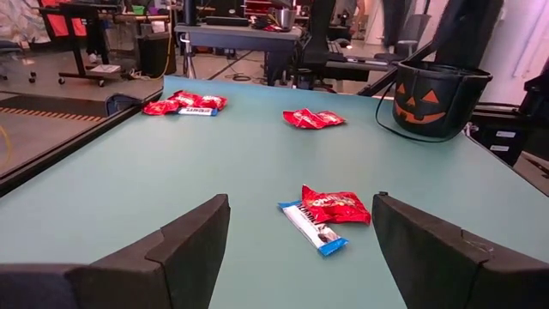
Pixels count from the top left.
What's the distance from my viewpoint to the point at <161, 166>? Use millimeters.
414 millimeters
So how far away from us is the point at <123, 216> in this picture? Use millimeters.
313 millimeters
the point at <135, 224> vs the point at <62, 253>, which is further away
the point at <135, 224>
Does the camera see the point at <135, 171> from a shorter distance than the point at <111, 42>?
yes
